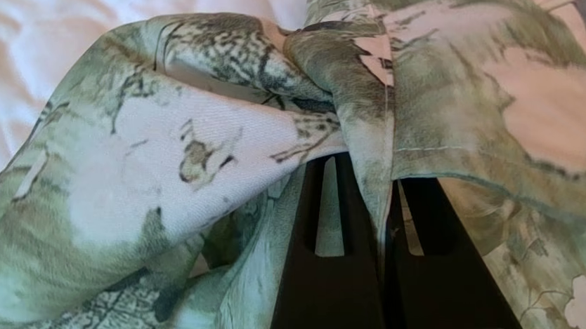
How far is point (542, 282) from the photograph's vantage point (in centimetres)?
36.8

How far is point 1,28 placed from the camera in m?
0.309

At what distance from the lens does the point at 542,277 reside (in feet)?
1.212

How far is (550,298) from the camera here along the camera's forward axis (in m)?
0.365

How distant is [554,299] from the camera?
0.366m

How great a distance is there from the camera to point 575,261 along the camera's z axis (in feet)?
1.262

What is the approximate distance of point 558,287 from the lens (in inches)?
14.64

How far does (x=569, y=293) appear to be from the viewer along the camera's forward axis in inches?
14.75

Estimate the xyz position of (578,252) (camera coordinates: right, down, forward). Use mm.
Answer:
(250, 78, 386)

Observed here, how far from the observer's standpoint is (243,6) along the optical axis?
1.177 ft
